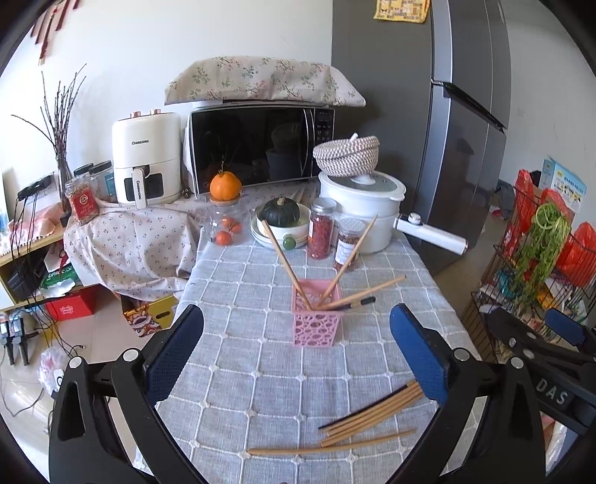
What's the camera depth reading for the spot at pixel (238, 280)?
20.0 inches
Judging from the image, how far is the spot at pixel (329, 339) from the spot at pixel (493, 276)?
23.3 inches
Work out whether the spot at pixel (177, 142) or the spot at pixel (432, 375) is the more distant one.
the spot at pixel (177, 142)
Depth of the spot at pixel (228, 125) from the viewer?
21.8 inches
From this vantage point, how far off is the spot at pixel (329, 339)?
14.2 inches
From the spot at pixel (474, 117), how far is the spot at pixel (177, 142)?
40.0 inches
